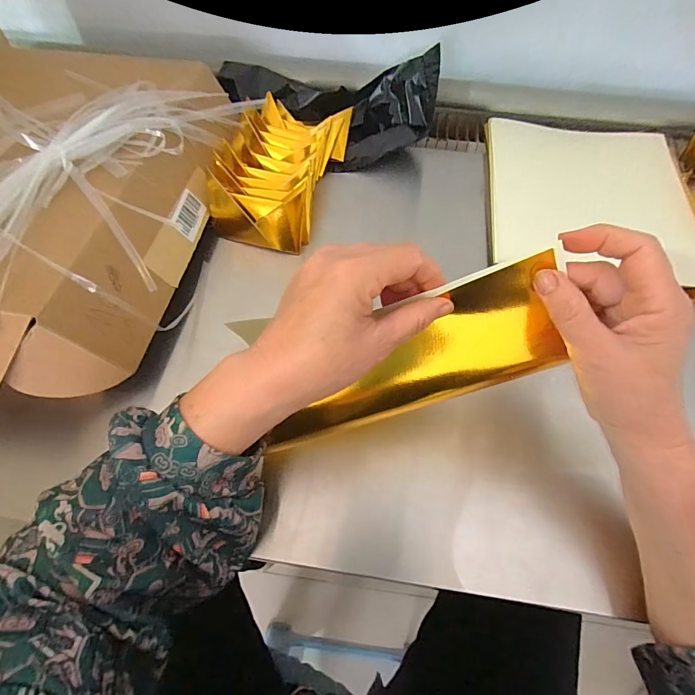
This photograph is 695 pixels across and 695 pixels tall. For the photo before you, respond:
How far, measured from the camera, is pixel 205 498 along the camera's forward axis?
245 mm

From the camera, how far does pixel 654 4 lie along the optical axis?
0.464 metres

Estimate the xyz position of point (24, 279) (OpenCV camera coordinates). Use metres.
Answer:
(-0.235, -0.050, 0.296)

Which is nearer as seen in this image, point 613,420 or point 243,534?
point 613,420

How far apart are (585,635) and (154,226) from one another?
0.570 metres

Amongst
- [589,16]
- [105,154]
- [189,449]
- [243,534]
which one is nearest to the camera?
[189,449]

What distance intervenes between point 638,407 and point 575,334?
53 millimetres

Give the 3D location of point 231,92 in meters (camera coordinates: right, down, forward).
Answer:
(-0.142, -0.312, 0.498)

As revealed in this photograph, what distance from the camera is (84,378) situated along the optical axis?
1.068 ft

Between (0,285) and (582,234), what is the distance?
0.398m

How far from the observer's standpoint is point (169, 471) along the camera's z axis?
9.19 inches

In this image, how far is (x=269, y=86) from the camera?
1.717ft

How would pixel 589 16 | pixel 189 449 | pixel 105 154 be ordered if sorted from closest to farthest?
pixel 189 449 → pixel 105 154 → pixel 589 16

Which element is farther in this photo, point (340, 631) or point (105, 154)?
point (340, 631)

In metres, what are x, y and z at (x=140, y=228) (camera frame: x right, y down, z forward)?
(-0.184, -0.106, 0.362)

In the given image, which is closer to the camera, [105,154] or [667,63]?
[105,154]

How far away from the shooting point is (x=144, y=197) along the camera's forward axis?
1.203 ft

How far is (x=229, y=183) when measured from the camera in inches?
16.68

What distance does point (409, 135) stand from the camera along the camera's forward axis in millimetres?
498

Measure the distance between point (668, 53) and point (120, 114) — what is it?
0.626 meters

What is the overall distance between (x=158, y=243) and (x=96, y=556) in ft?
0.856

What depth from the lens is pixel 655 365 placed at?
0.744ft

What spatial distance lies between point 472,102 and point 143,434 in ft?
1.753
